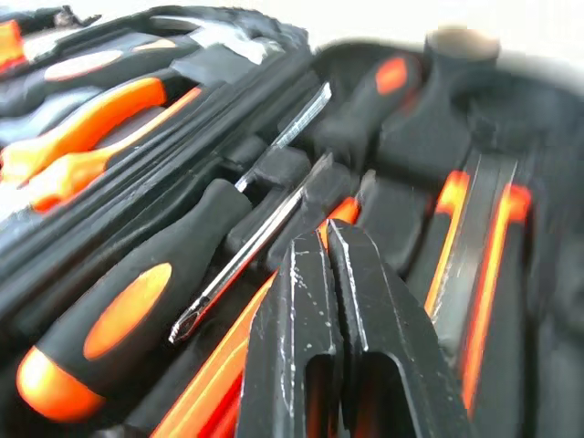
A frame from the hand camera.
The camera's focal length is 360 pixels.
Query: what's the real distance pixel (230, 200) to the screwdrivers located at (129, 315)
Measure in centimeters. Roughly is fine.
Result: 5
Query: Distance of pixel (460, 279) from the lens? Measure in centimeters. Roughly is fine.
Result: 11
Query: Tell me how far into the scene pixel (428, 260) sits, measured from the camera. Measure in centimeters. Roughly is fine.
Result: 11
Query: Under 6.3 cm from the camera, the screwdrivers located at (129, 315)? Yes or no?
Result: no
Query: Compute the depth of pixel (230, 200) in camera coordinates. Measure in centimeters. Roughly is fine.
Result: 13
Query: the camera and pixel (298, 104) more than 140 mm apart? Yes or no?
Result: yes
